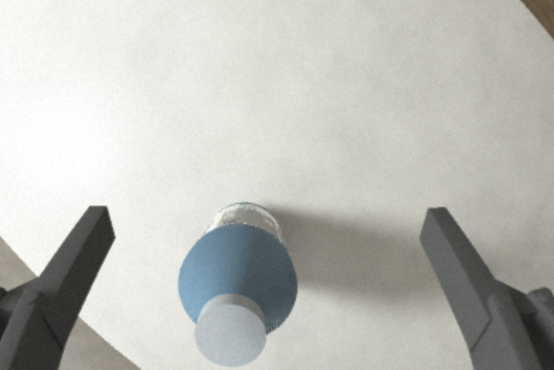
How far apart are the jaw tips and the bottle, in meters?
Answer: It measures 0.063 metres.
